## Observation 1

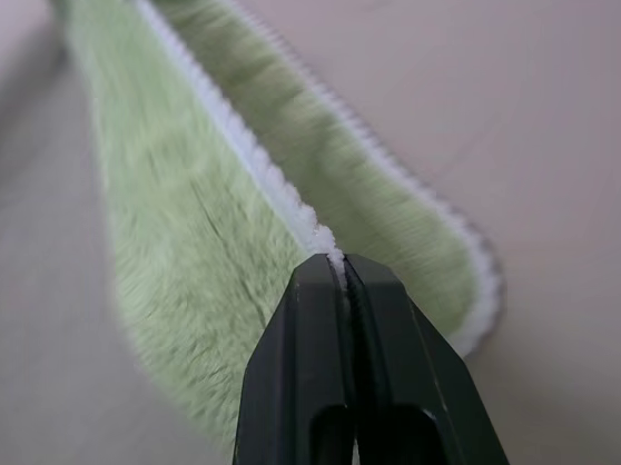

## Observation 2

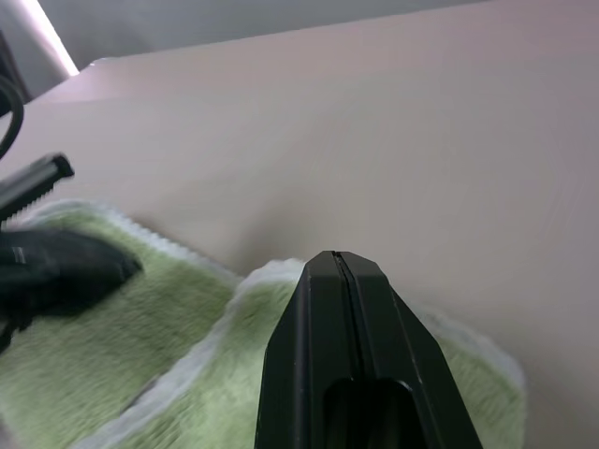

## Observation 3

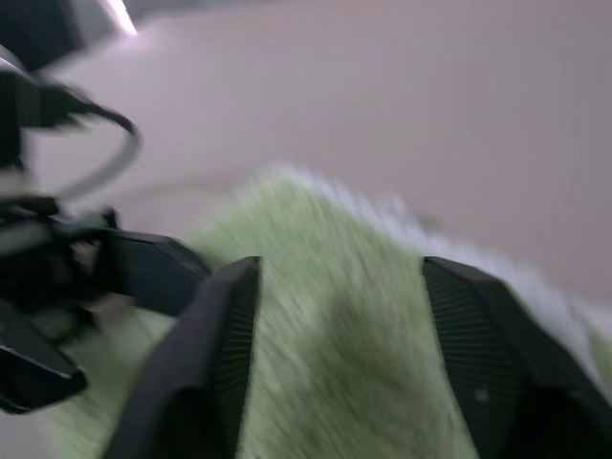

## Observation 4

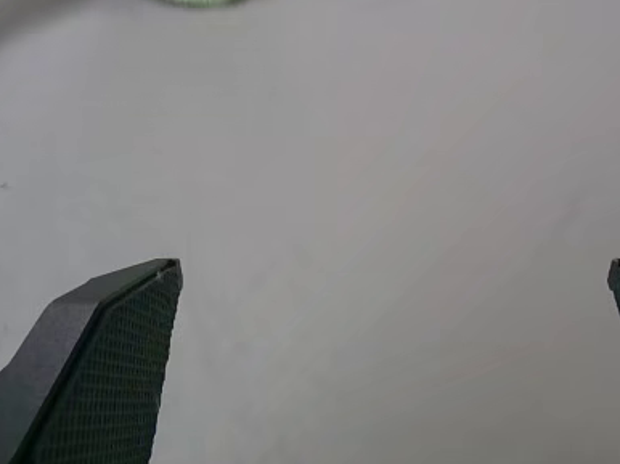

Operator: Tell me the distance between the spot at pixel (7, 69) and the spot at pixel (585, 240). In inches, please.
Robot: 10.8 inches
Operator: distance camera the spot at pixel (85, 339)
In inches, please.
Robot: 2.8 inches
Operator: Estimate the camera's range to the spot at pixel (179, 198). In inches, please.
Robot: 8.5 inches
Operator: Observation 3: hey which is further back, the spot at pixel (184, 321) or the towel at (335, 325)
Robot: The towel at (335, 325)
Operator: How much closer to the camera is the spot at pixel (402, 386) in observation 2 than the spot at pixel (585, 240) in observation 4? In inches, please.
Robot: 4.0 inches
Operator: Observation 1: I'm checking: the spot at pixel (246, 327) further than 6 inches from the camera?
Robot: No
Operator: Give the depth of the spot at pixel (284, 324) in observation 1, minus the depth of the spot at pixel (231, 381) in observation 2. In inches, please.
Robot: -1.9 inches
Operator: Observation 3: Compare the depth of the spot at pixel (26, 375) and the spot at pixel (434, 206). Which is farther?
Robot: The spot at pixel (434, 206)
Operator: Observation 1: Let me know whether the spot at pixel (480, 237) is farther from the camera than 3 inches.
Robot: Yes
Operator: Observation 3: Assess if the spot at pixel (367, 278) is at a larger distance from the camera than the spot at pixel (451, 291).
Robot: Yes
